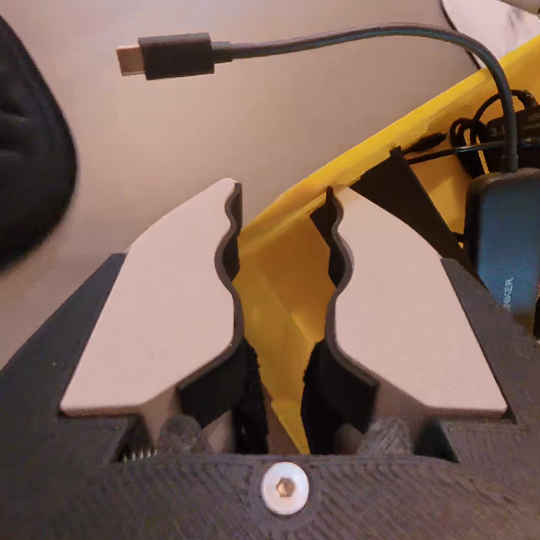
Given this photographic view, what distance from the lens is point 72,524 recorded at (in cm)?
5.2

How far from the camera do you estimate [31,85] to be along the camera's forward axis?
0.157 metres

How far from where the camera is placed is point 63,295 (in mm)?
169

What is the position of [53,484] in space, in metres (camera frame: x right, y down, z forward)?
(-0.028, 0.027, 0.060)

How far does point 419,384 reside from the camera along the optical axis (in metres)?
0.069

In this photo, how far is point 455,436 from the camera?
0.207 feet

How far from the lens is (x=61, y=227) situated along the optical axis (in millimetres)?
171

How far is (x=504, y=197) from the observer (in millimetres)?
151

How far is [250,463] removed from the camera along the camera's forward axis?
0.189 ft

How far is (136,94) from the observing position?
193mm
